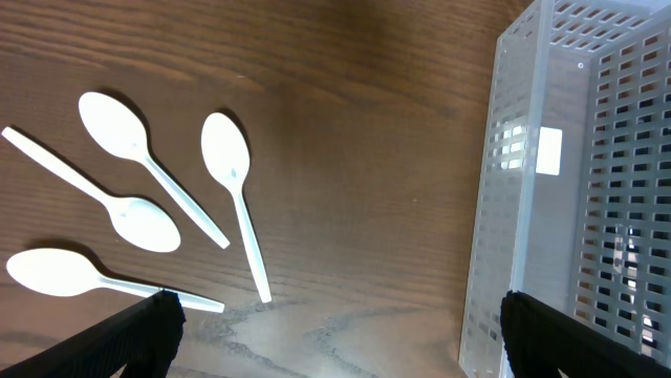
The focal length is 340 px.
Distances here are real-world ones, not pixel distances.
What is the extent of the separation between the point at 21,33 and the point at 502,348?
1.514 feet

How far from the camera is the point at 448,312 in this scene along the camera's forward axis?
1.045 feet

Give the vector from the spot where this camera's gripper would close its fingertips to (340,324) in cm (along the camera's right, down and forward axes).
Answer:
(0.3, 8.8, 21.2)

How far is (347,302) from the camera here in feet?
1.01

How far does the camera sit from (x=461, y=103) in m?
0.33

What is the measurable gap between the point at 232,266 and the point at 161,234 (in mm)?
65

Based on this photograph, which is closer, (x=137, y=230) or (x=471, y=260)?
(x=137, y=230)

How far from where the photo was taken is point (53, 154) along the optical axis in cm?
28.5

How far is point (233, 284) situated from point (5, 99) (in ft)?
0.80

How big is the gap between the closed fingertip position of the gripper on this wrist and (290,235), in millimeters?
213

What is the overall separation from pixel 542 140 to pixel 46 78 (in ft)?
1.48

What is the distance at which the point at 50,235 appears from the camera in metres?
0.28

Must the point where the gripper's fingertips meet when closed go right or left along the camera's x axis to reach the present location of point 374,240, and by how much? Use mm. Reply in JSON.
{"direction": "right", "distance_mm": 35}

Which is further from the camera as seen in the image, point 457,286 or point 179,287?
point 457,286

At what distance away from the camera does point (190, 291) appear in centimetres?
29.4

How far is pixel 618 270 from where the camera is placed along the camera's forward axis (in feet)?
0.95

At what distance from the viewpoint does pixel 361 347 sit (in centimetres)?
30.9

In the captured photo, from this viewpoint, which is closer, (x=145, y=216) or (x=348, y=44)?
(x=145, y=216)

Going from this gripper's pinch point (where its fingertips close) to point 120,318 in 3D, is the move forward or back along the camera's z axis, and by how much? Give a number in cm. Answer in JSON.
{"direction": "back", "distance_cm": 2.1}

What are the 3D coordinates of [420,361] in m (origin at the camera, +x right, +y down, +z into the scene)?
(0.077, 0.159, 0.315)

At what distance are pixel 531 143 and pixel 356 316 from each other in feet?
0.66

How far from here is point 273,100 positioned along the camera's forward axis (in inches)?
12.03

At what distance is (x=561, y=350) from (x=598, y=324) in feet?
1.03

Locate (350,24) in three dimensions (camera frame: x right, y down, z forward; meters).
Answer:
(0.012, -0.153, 0.315)

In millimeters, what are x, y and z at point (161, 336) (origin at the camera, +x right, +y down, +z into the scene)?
(-45, 38, 87)
